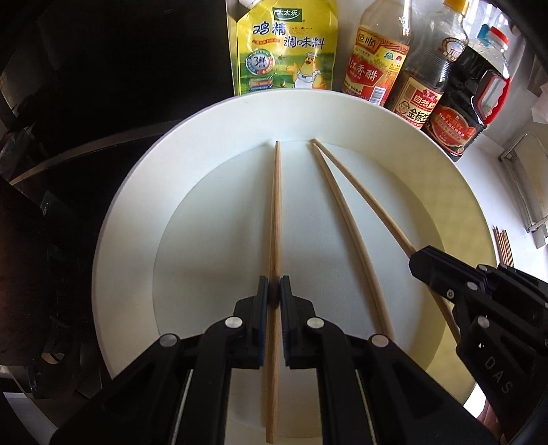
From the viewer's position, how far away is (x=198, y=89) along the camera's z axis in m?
0.190

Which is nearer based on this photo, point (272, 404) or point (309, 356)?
point (309, 356)

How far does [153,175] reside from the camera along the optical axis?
126 millimetres

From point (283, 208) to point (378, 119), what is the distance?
12.1 cm

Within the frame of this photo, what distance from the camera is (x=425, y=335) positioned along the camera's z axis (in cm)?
12.7

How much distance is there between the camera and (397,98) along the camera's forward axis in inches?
8.11

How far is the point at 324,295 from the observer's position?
14.1 centimetres

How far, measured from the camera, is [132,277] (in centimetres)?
11.5

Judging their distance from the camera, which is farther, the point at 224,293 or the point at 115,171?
the point at 115,171

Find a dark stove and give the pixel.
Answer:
(86,120)

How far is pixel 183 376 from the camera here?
0.060 meters

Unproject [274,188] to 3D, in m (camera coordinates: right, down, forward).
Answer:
(0.000, -0.032, 0.166)

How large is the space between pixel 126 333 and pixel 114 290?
28 mm

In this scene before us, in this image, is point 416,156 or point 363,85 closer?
point 416,156

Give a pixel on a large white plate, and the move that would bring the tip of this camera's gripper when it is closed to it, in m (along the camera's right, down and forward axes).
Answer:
(137, 240), offset (-0.094, -0.027, -0.006)

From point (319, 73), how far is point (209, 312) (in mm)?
291

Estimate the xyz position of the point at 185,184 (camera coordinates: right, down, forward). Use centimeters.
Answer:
(-7.3, -3.7, 16.1)

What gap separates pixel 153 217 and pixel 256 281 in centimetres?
9.0

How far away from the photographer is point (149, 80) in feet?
0.536
